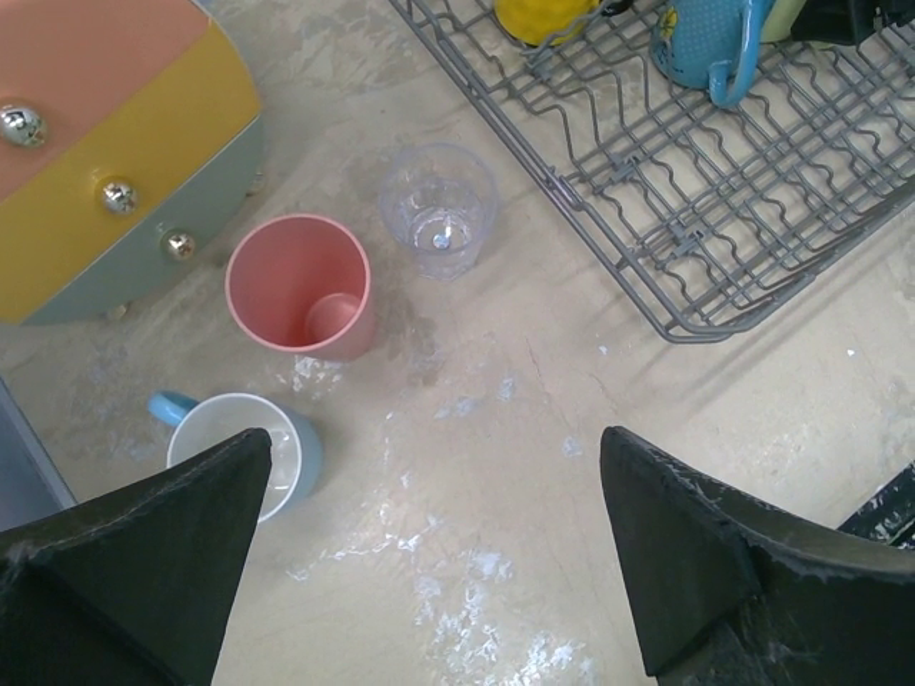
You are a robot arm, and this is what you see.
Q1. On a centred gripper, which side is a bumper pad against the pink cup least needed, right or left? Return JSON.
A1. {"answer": "right"}

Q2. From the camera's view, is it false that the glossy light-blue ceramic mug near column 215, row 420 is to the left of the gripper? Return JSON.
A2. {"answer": "no"}

